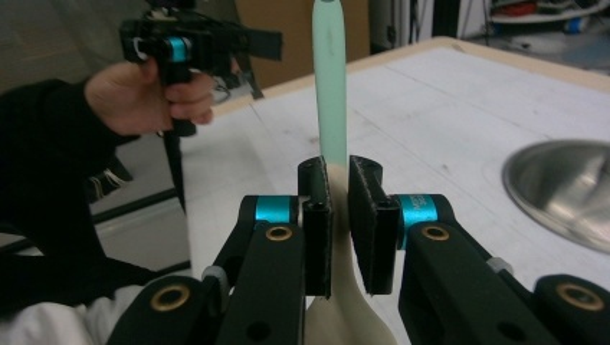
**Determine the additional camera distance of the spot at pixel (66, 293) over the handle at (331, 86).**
0.225 m

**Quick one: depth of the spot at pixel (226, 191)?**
0.346 m

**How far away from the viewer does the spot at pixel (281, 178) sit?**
0.348 m

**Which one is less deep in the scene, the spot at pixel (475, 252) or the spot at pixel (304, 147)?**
The spot at pixel (475, 252)

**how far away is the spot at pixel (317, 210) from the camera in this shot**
0.076 m

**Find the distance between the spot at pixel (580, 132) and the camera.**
0.323 m

